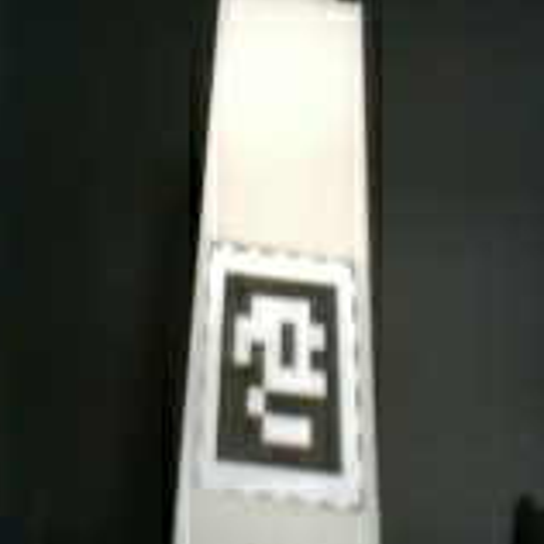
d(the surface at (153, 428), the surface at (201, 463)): 3.9 cm.
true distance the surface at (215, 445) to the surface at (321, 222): 3.0 cm.
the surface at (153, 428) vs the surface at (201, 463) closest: The surface at (201, 463).
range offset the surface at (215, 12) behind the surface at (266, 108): 5.4 cm.
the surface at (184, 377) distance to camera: 12.0 cm.
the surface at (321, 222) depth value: 9.6 cm.
